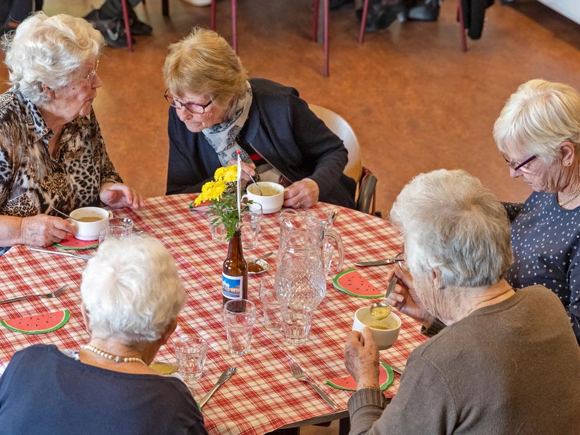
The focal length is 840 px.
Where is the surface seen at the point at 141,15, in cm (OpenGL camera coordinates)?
(-133, 181, -746)

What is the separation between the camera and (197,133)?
339cm

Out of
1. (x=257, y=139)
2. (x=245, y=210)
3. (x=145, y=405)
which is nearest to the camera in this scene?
(x=145, y=405)

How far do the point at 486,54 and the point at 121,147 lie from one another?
3210 millimetres

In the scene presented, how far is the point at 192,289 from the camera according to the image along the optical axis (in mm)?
2577

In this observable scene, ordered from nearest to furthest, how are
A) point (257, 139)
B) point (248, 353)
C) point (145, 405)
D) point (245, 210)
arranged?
point (145, 405) → point (248, 353) → point (245, 210) → point (257, 139)

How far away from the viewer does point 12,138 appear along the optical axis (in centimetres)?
283

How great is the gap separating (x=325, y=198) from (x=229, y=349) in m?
1.22

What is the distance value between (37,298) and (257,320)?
66cm

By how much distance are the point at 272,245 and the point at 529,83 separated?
3.21 ft

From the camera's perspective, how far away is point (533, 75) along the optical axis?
6530mm

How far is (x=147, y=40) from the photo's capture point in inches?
275

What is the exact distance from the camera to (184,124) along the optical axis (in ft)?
11.2

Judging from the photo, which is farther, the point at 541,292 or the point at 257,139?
the point at 257,139

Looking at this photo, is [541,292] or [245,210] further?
[245,210]

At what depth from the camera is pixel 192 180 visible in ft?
11.4

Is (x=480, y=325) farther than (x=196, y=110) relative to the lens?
No

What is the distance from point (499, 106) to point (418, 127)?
696 millimetres

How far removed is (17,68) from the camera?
2.88 m

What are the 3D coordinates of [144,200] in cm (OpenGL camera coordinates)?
(-55, 6, -316)

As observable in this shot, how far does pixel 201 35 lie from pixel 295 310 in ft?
4.14

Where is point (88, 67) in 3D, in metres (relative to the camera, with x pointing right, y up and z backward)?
(-0.71, 0.53, -2.93)

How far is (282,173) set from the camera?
3.37 meters
